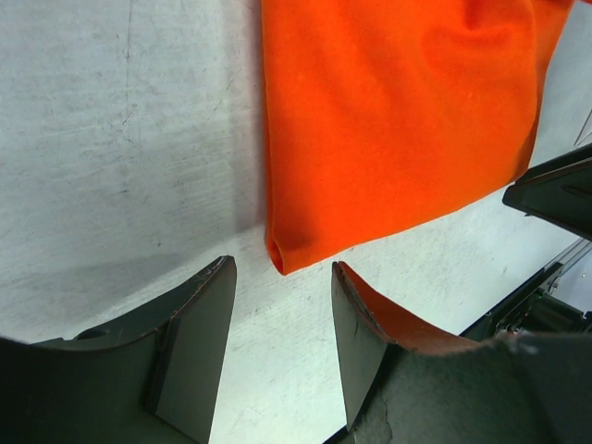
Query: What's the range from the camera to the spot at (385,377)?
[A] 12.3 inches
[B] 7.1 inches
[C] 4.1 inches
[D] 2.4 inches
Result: D
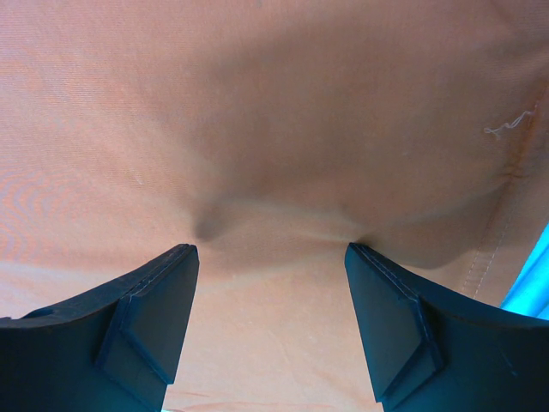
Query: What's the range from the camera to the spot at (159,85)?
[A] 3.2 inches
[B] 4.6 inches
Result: B
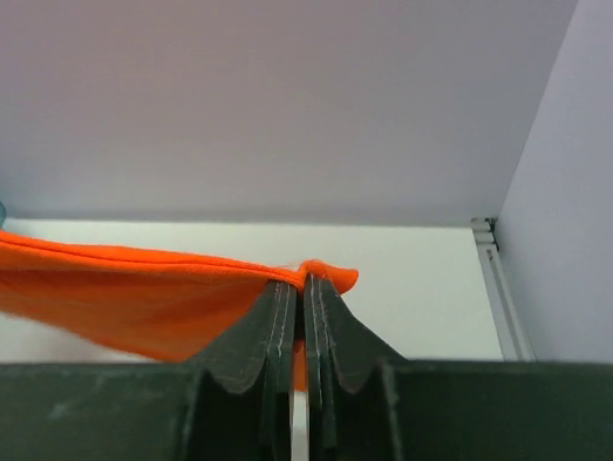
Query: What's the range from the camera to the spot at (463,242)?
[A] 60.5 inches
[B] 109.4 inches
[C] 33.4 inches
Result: C
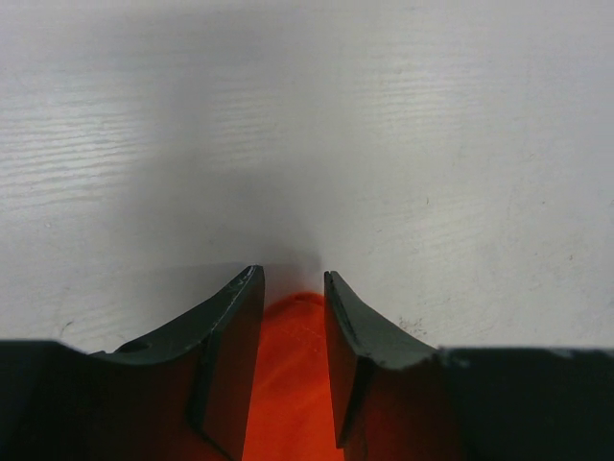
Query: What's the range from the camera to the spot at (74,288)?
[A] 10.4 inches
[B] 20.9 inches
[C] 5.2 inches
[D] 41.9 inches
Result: C
